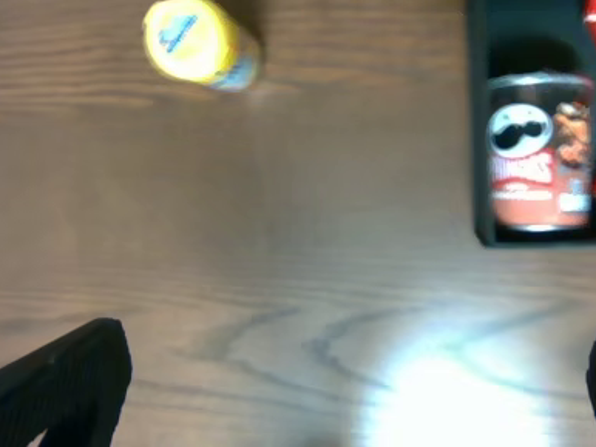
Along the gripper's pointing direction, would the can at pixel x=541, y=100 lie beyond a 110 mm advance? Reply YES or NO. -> YES.
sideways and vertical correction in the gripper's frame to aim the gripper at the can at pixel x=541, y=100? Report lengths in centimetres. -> right 12.3, then down 3.2
